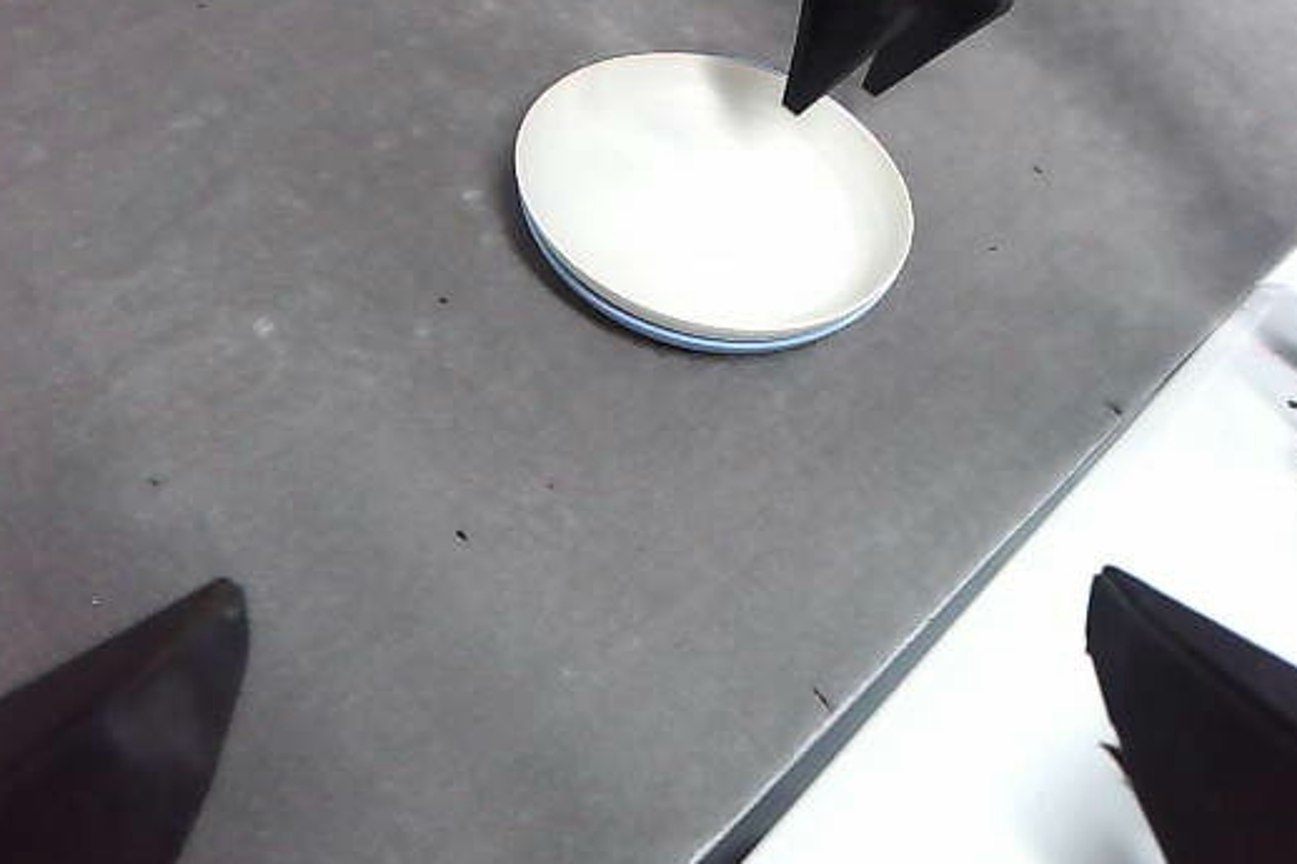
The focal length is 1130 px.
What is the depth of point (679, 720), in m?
0.435
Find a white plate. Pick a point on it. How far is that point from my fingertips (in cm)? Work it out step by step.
Where the fingertips would meet: pixel (681, 604), depth ≈ 12.3 cm
White plate: pixel (722, 216), depth ≈ 58.0 cm
Forward = object depth − fingertip depth = 58.0 − 12.3 = 45.7 cm
Right of the fingertips ≈ 2.4 cm
Down from the fingertips ≈ -8.8 cm
Total distance = √(forward² + right² + down²) = √(45.7² + 2.4² + (-8.8)²) = 46.6 cm
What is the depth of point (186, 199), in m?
0.547
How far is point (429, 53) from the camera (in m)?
0.634
